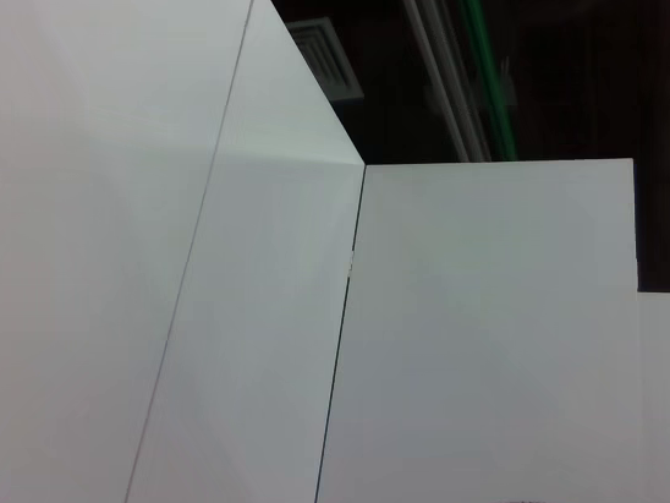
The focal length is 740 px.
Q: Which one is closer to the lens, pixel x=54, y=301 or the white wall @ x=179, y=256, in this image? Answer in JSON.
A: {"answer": "pixel x=54, y=301"}
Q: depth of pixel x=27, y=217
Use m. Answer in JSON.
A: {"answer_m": 0.505}
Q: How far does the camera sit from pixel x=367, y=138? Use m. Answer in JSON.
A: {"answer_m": 3.270}
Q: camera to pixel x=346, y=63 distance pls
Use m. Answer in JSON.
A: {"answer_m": 2.929}
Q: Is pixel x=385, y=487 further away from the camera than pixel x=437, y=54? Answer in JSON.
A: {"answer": false}
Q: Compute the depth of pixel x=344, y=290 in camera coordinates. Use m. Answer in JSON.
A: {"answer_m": 1.071}
